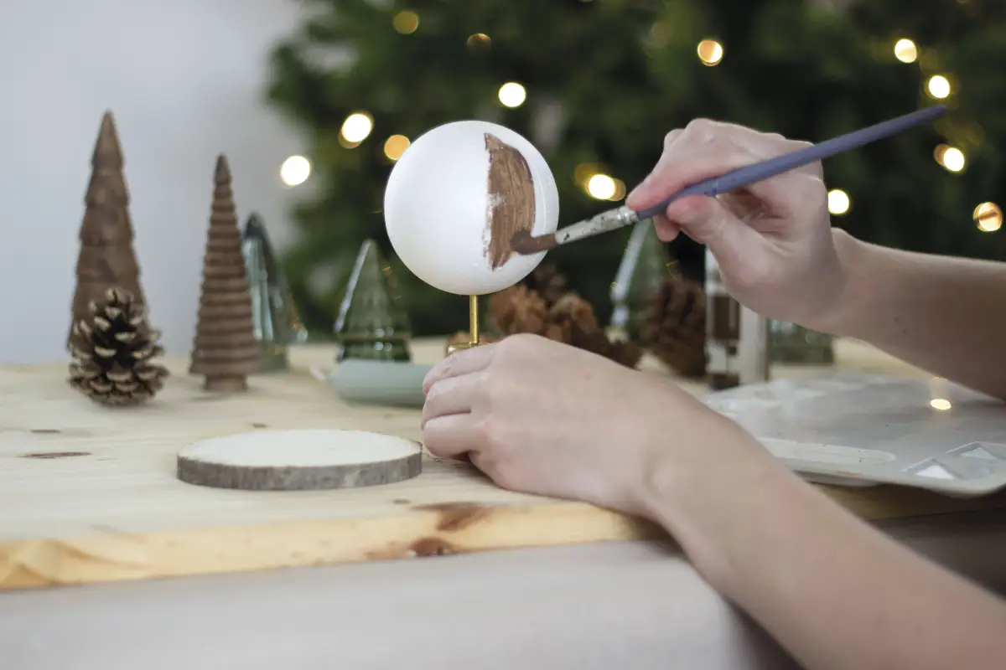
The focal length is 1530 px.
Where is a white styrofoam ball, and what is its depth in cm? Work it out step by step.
Position in the image: (463, 207)
Edge pixels: (443, 290), (481, 121)
Size in the image = √((481 − 443)² + (290 − 121)²) = 173 px
True size ≈ 8.1 cm
Depth = focal length × true size ÷ size in the image = 1530 × 8.1 ÷ 173 = 71.6 cm
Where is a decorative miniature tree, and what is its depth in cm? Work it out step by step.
Position in the image: (223, 300)
Edge pixels: (221, 155), (225, 389)
Size in the image = √((225 − 221)² + (389 − 155)²) = 234 px
True size ≈ 14.1 cm
Depth = focal length × true size ÷ size in the image = 1530 × 14.1 ÷ 234 = 92.2 cm
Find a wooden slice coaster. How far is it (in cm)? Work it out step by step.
Position in the image: (298, 460)
Edge pixels: (178, 462), (419, 458)
Size in the image = √((419 − 178)² + (462 − 458)²) = 241 px
True size ≈ 10.1 cm
Depth = focal length × true size ÷ size in the image = 1530 × 10.1 ÷ 241 = 64.1 cm
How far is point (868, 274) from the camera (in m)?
0.79
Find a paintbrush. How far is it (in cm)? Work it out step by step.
Position in the image: (724, 182)
Edge pixels: (513, 249), (945, 110)
Size in the image = √((945 − 513)² + (249 − 110)²) = 454 px
True size ≈ 20.5 cm
Depth = focal length × true size ÷ size in the image = 1530 × 20.5 ÷ 454 = 69.1 cm
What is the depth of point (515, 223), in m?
0.72
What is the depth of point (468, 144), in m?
0.71
